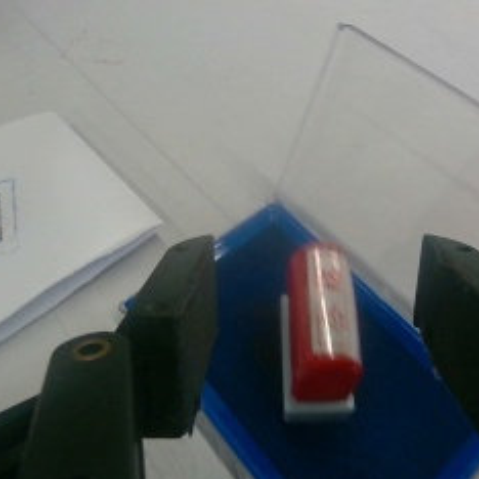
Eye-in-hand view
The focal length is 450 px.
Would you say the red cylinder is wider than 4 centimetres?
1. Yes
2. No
2
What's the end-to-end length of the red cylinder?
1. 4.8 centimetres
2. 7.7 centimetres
1
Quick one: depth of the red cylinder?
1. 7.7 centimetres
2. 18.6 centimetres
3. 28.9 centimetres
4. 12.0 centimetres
4
